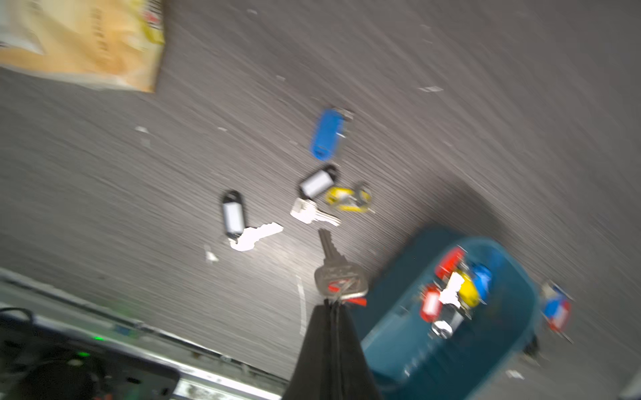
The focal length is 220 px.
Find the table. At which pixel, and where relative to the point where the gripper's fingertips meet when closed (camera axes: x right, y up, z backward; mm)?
(450, 104), offset (139, 143, -154)

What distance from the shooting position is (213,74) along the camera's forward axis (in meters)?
0.21

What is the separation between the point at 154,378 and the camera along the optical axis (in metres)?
0.25

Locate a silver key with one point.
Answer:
[338, 273]

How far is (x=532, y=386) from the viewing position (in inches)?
14.73

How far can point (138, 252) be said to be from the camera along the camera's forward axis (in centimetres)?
22.9

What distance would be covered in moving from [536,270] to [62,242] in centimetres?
57.1

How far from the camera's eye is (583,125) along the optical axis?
0.935 feet

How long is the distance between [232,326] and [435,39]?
37.3 centimetres

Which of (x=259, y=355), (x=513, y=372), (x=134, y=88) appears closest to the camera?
(x=134, y=88)

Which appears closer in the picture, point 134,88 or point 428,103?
point 134,88

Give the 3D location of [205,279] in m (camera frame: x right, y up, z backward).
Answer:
(-0.132, -0.089, -0.246)

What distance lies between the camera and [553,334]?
35.6 cm

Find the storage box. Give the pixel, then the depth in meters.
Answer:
(434, 346), 0.312 meters

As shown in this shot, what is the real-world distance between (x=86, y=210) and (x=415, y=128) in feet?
1.12

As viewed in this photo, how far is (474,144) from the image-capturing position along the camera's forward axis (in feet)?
0.87

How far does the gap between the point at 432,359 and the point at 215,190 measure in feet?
1.13

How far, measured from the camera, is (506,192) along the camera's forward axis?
286mm

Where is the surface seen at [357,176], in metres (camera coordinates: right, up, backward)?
(0.036, 0.018, -0.249)

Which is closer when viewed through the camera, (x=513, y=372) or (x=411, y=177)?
(x=411, y=177)
